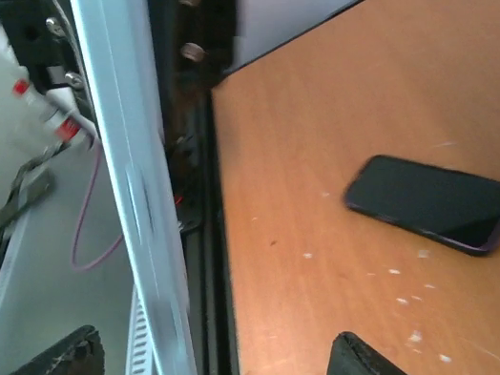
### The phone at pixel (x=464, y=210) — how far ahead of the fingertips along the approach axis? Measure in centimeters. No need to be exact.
24

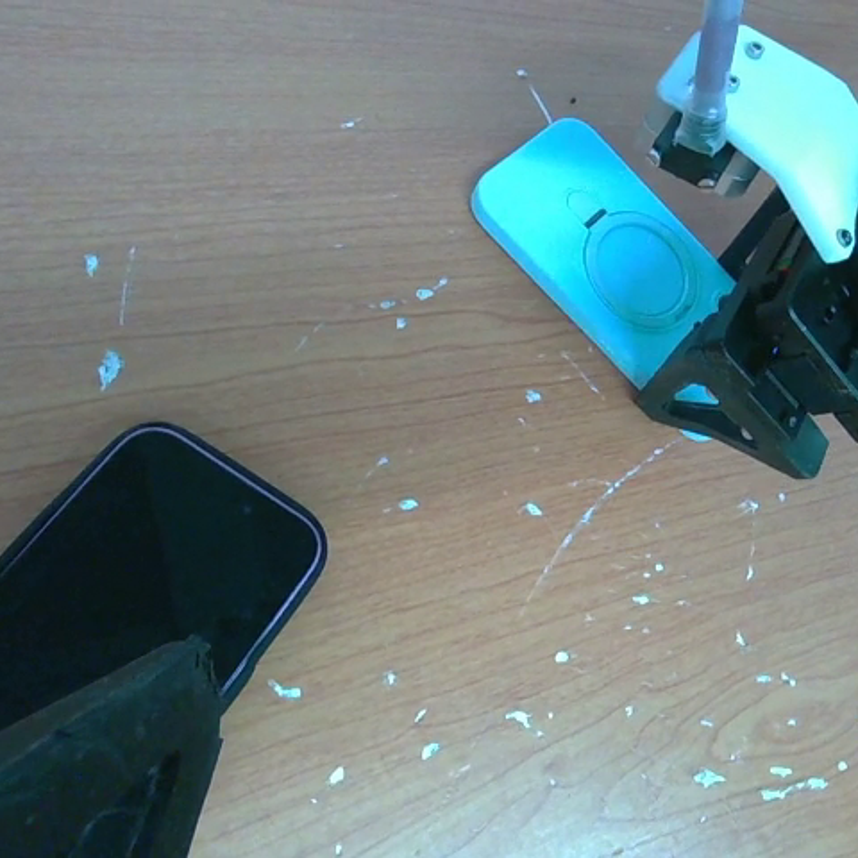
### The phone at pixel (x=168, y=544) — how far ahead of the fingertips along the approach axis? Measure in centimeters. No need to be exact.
10

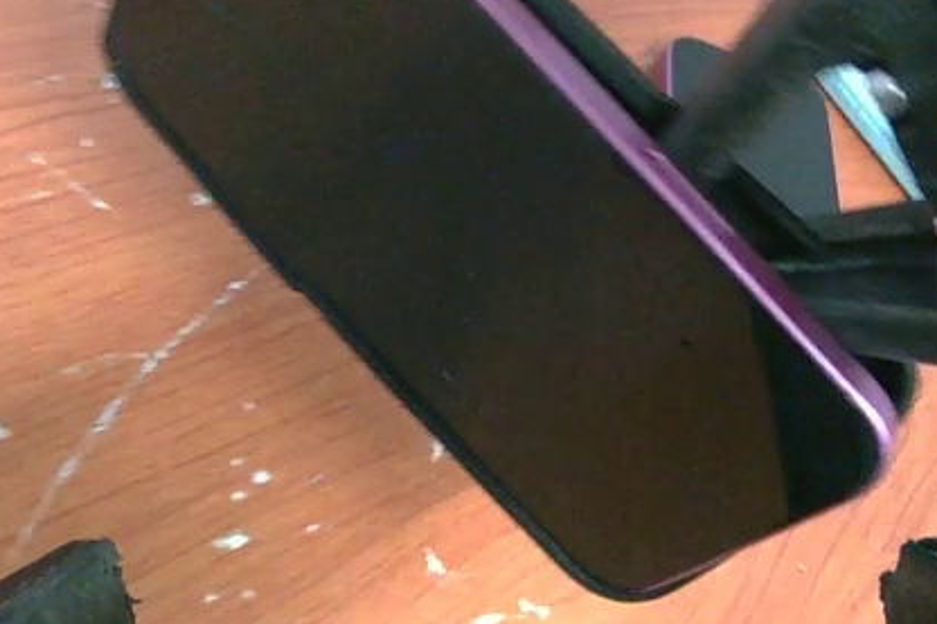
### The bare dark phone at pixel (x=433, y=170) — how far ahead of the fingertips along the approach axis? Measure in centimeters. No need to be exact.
7

